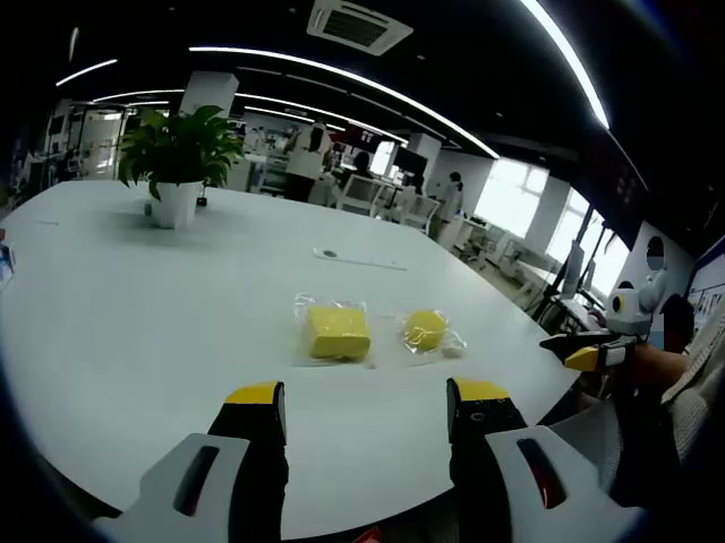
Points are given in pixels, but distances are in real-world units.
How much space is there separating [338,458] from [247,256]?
461 millimetres

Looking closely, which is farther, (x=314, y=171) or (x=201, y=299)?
(x=314, y=171)

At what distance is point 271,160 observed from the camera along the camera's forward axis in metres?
2.788

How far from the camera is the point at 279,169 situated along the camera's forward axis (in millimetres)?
2868

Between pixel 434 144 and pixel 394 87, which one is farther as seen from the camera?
pixel 434 144

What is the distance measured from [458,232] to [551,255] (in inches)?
83.61

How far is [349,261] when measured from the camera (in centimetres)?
67.1

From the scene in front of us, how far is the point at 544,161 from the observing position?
3826 mm

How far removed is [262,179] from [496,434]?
3395 millimetres

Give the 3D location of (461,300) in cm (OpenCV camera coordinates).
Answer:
(28.6, 8.4, 68.2)

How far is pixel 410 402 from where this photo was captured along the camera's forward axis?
299 mm

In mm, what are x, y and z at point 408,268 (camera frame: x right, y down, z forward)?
(136, -12, 775)

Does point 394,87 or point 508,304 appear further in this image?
point 394,87

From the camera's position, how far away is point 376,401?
286 millimetres

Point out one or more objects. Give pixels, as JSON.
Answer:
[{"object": "white bench", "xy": [136, 328]}]

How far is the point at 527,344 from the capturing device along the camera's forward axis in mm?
556

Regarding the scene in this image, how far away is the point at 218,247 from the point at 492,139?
18.527ft

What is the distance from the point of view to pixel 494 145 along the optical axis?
15.312 feet
